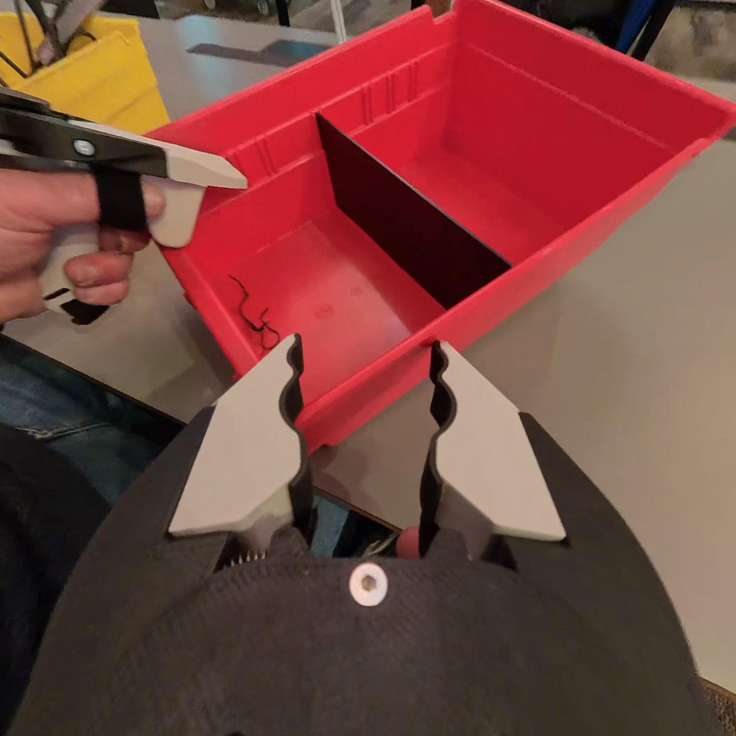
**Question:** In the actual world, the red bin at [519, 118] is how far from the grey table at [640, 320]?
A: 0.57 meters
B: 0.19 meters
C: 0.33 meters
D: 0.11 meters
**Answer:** B

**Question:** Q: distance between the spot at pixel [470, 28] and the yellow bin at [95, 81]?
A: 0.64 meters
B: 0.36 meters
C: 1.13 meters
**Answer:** B

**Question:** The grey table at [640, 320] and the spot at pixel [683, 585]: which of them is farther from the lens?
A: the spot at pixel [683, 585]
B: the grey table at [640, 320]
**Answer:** B

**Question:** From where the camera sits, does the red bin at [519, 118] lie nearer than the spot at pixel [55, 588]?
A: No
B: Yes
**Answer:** A

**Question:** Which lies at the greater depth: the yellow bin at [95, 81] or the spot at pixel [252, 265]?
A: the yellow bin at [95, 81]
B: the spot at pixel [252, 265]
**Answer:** A

